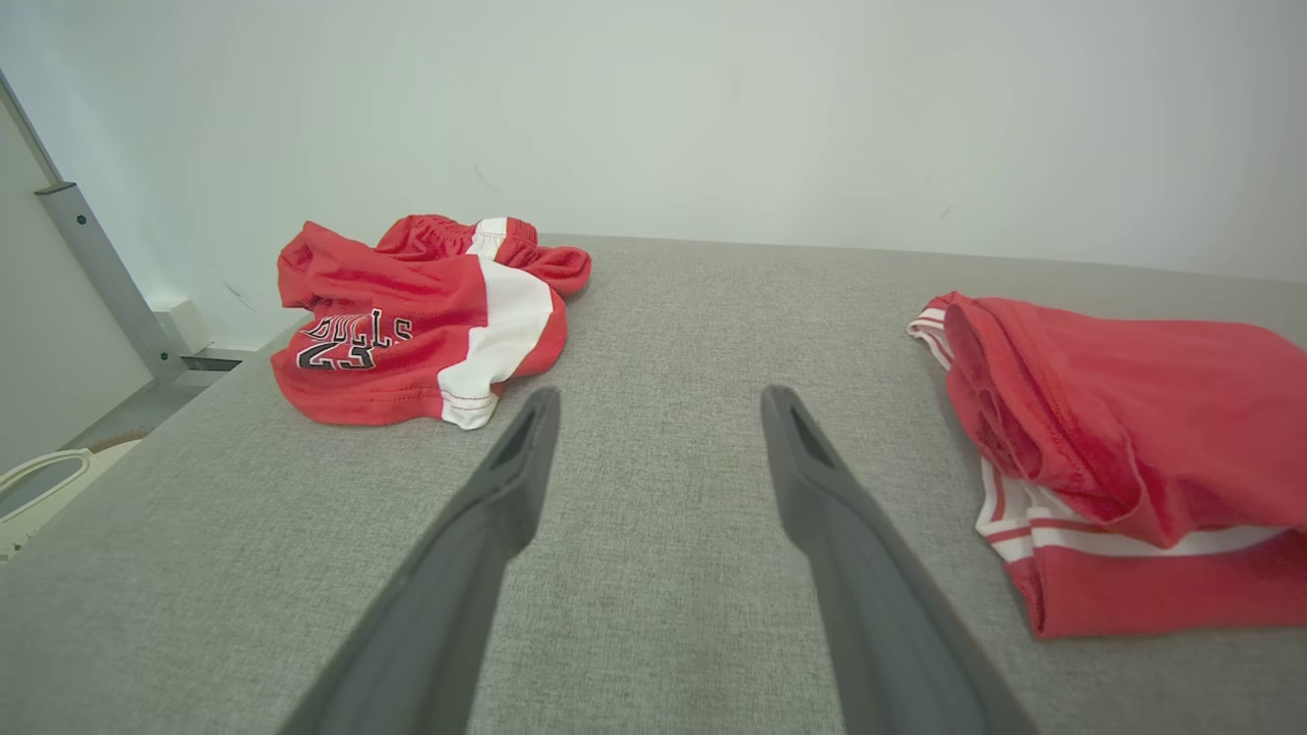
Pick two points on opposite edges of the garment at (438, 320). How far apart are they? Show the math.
Actual span ≈ 15.2 cm
Edge pixels: (313, 316), (566, 326)
Apparent span = sqrt((566 - 313)^2 + (326 - 316)^2) = 253 px
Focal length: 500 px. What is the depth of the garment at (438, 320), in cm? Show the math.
Distance from the camera = focal length * actual span / apparent span = 500 * 15.2 / 253 = 30.0 cm
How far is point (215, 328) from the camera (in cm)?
81.5
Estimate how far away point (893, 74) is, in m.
0.526
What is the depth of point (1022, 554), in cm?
18.9
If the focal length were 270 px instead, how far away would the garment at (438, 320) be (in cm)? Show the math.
Distance from the camera = focal length * actual span / apparent span = 270 * 15.2 / 253 = 16.2 cm
